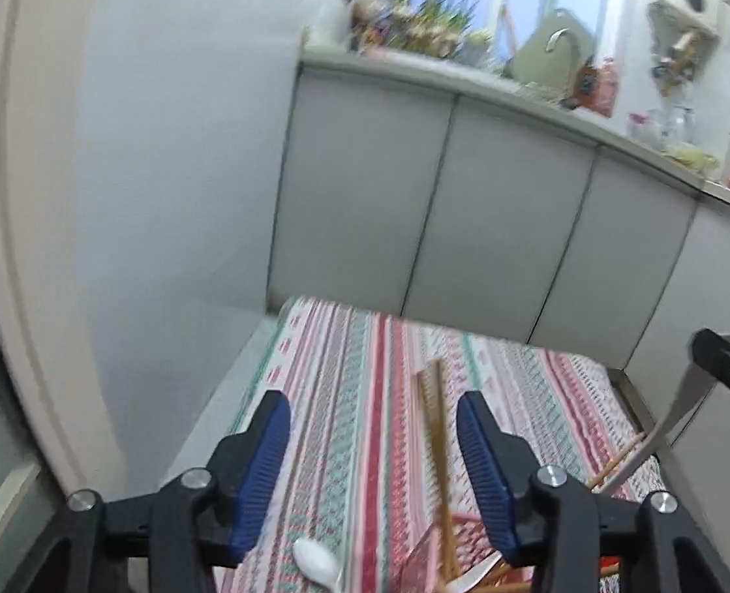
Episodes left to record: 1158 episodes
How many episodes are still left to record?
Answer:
There are 1158 episodes left to record.
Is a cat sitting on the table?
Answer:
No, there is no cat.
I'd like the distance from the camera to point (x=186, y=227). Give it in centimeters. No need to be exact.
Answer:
53
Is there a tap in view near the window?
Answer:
Yes, there is.
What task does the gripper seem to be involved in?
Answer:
It seems to be sorting or picking up utensils, such as spoons and chopsticks, at a table.
